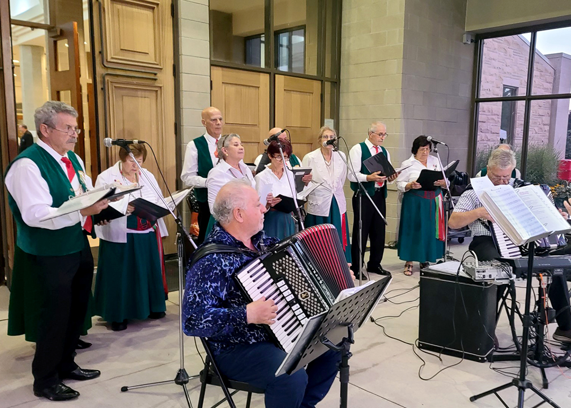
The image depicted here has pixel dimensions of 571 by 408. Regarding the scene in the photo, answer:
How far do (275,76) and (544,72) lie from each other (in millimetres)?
3763

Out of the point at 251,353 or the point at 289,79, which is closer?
the point at 251,353

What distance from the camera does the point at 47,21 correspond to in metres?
4.95

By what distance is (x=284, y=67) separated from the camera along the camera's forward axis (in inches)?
251

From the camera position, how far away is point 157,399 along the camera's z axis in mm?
2600

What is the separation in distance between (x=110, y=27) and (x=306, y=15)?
291 cm

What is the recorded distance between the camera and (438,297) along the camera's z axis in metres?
3.17

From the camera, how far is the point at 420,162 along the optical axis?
5.09 meters

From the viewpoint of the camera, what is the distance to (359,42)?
6.75 meters

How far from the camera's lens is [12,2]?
4770mm

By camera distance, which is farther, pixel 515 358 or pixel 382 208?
pixel 382 208

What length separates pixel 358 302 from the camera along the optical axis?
74.4 inches

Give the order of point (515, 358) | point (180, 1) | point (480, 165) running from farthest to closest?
1. point (480, 165)
2. point (180, 1)
3. point (515, 358)

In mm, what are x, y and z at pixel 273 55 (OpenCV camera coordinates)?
(-154, -1879, 6156)

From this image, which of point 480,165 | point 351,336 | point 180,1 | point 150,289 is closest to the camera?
point 351,336

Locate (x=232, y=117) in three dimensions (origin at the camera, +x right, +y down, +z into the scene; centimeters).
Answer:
(-63, -102, 575)

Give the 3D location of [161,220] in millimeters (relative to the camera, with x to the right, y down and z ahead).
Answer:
(-978, 127, 3830)

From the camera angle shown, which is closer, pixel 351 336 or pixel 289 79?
pixel 351 336

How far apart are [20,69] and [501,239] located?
6169 mm

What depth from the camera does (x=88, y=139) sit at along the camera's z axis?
17.5ft

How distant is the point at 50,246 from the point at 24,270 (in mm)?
431

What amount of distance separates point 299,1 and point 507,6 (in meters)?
2.89

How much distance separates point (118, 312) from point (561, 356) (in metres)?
3.04
